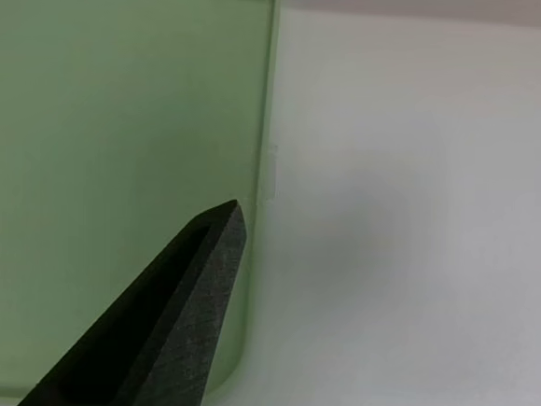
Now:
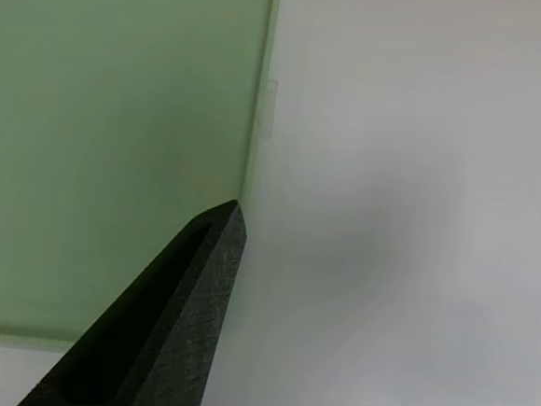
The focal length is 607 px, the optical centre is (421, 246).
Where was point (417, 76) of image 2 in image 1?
[406, 128]
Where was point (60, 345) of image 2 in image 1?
hidden
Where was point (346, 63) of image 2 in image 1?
[340, 122]
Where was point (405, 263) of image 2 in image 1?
[407, 304]
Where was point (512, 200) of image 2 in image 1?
[503, 237]
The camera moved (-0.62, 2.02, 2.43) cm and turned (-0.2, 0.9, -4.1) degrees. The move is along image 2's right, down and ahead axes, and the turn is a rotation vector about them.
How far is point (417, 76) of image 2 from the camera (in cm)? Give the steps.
Match in image 1: (406, 128)
Lens distortion: small
With the camera's turn undone = (406, 128) rotated by (0.2, -0.9, 4.1) degrees = (405, 125)
Disparity in y = 125 − 76 = 49 px
Pixels from centre = 125 − 246 = -121 px
Depth = (focal length × move down − pixels from centre × move ahead) ÷ disparity = (607 × 2.02 − (-121) × 2.43) ÷ 49 = (1226.14 − (-294.03)) ÷ 49 = 1520.17 ÷ 49 = 31.0 cm
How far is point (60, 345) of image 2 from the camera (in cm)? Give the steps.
Match in image 1: hidden, so can't triangulate
Depth by eye ≈ 26.6 cm
